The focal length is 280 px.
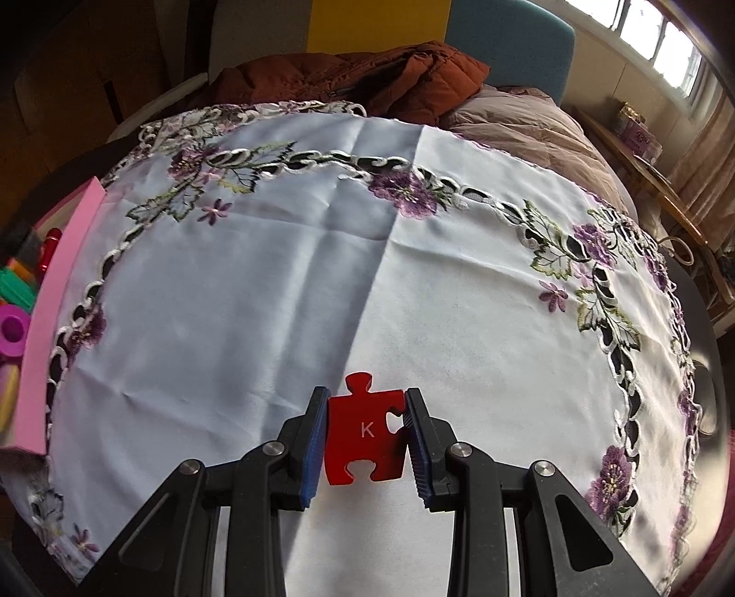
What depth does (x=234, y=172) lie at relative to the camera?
209 mm

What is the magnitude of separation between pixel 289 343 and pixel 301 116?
28.9 cm

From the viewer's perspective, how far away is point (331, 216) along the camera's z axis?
0.19 meters

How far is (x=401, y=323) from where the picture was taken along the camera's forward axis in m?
0.16

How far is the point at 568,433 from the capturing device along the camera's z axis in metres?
0.13

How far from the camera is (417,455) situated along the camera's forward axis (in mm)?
86

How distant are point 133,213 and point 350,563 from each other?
31.9 cm

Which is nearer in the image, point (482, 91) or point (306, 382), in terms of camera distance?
point (306, 382)

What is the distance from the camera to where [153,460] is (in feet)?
0.34

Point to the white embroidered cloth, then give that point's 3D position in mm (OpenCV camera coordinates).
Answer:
(322, 257), at (-27, -40, 173)

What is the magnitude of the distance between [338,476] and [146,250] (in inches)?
8.01

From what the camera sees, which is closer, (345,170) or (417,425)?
(417,425)

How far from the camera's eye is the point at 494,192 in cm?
22.7

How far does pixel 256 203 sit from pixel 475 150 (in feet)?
0.81

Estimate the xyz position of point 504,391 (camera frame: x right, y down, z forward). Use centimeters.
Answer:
(8.0, 4.0, 14.4)

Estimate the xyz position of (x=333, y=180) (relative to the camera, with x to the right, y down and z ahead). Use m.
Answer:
(-0.026, -0.115, 0.210)

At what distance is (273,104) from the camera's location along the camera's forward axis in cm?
27.3

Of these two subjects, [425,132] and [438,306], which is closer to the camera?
[438,306]
